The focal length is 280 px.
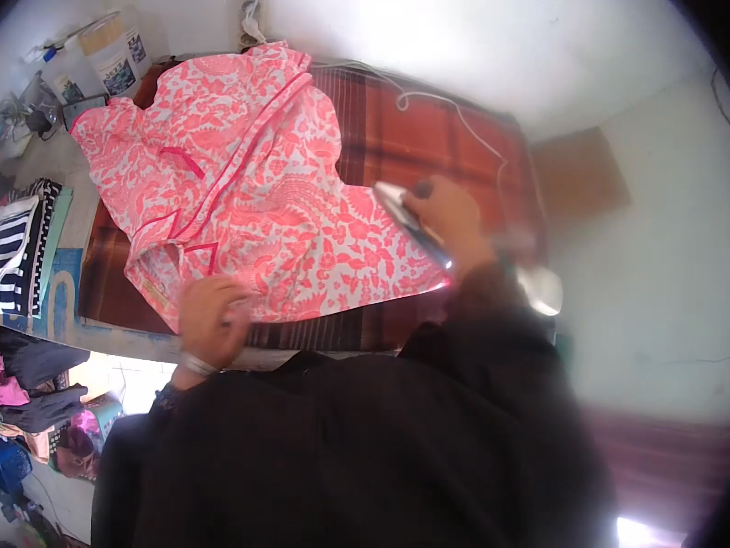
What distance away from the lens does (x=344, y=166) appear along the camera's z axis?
491 mm

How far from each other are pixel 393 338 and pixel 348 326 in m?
0.08

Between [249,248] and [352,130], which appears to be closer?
[249,248]

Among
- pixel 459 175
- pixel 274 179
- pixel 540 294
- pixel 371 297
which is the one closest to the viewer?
pixel 274 179

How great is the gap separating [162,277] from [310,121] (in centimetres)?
35.0

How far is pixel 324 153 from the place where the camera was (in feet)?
1.44

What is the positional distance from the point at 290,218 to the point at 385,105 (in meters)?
0.34

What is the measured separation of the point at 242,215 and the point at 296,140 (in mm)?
146

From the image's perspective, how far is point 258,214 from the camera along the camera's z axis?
0.42 metres

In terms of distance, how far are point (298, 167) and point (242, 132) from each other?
0.377ft

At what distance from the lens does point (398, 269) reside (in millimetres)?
488

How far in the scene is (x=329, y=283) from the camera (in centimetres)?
44.6

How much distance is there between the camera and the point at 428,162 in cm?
54.7

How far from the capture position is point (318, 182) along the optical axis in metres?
0.45

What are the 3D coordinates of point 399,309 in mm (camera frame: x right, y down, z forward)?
(59, 60, 473)

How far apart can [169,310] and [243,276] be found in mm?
137

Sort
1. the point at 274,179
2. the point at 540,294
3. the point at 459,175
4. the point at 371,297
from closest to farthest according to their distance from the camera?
the point at 274,179, the point at 371,297, the point at 540,294, the point at 459,175

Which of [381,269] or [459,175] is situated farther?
[459,175]

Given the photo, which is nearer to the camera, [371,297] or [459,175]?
[371,297]

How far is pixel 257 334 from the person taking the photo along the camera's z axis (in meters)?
0.40

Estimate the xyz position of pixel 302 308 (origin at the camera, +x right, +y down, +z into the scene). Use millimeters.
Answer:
(-96, 53, 422)

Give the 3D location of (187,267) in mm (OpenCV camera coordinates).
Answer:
(-248, -11, 339)

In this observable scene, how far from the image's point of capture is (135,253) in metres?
0.32
